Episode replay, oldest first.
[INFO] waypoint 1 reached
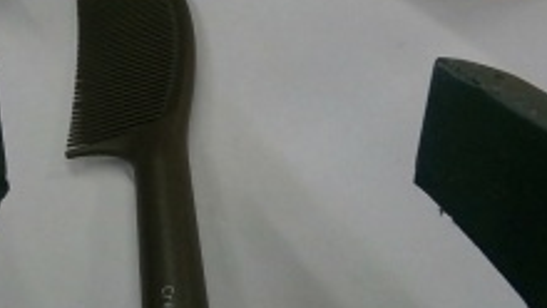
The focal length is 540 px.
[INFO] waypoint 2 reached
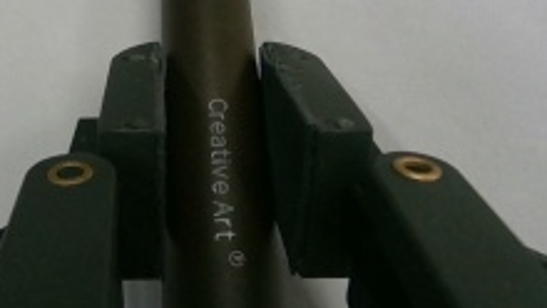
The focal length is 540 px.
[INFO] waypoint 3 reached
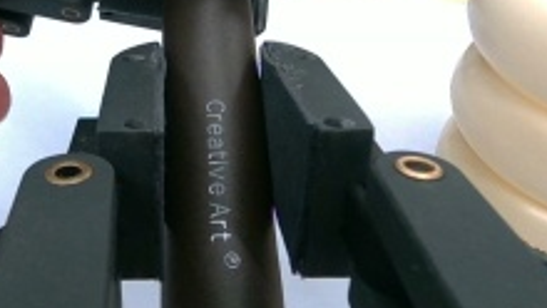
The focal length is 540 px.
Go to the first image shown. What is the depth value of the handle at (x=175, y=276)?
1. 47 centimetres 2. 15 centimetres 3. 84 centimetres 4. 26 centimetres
2
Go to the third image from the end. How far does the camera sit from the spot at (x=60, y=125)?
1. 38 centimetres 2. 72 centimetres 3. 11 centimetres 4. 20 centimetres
4
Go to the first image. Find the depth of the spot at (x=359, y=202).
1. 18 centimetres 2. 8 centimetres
1
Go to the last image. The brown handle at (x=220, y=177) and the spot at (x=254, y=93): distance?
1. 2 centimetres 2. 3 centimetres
1
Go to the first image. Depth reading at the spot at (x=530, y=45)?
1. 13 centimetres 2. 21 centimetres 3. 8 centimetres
2
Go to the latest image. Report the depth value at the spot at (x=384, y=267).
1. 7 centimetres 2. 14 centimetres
1
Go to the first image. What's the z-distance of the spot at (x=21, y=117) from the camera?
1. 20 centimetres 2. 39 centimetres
1
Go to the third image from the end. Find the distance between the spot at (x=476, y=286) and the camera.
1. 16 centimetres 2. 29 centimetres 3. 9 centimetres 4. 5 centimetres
1
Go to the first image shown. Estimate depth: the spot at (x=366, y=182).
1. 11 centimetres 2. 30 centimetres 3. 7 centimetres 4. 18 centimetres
4
